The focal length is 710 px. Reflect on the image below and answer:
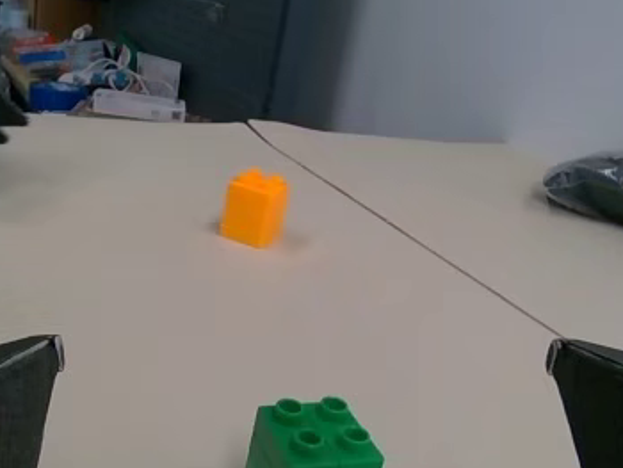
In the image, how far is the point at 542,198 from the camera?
0.72m

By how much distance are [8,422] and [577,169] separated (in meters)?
0.67

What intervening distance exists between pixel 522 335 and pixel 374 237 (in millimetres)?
143

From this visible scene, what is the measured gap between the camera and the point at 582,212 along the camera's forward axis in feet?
2.27

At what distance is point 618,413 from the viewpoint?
0.09m

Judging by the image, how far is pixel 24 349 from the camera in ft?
0.29

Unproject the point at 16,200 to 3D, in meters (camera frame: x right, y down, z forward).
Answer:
(-0.183, -0.021, 0.431)

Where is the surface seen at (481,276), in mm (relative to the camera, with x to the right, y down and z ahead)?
(111, 29, 471)

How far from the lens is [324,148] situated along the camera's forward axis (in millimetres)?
737

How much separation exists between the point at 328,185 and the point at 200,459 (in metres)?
0.39

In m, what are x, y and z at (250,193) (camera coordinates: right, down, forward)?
(-0.038, -0.025, 0.435)

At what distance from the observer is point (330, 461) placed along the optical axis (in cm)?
19.7

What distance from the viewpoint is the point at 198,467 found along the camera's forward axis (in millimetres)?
233

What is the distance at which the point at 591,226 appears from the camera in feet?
2.15

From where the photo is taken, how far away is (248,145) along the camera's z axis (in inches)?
27.36
